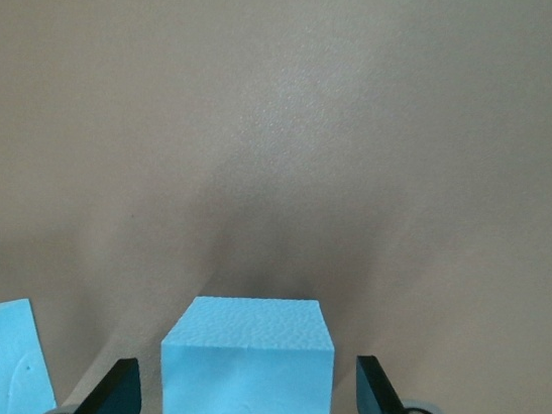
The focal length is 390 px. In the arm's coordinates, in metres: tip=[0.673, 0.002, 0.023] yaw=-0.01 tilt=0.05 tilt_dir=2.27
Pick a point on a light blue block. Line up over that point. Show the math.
Light blue block: pixel (247, 374)
Spot straight below the gripper: (247, 366)
Error right in the image ≈ 0.003 m
Error up in the image ≈ 0.010 m, after correcting for the viewing angle (in raw pixels, the point is below the landing spot)
Image right, in the arm's axes = (cos(yaw), sin(yaw)) = (cos(-0.01), sin(-0.01)) = (1.000, -0.010)
Image up, in the arm's axes = (-sin(yaw), cos(yaw)) = (0.010, 1.000)
Move = error right · image right + error up · image up = 0.003 · (1.000, -0.010) + 0.010 · (0.010, 1.000) = (0.003, 0.010) m
New position = tip + move = (0.673, 0.002) + (0.003, 0.010) = (0.676, 0.012) m
Length of the move = √(0.003² + 0.010²) = 0.010 m
Lined up before moving (within 0.02 m)? 0.010 < 0.02, so yes
